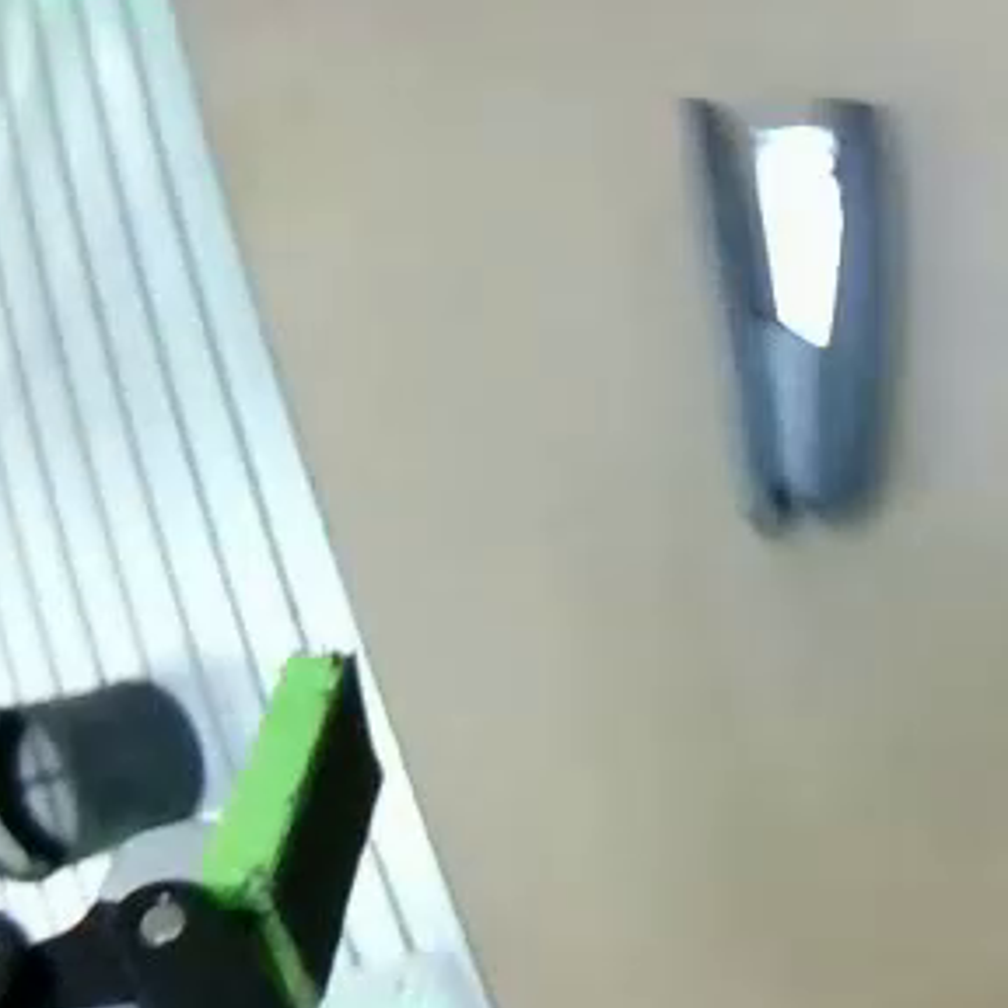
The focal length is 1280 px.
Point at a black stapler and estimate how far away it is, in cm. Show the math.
Position in the image: (796, 302)
Edges: (785, 116), (845, 511)
Span in pixels = √((845 − 785)² + (511 − 116)²) = 400 px
Actual span ≈ 11.1 cm
Depth = focal length × actual span ÷ span in pixels = 1280 × 11.1 ÷ 400 = 35.5 cm
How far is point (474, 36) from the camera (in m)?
0.407
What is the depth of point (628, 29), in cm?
39.4
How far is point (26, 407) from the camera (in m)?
0.606
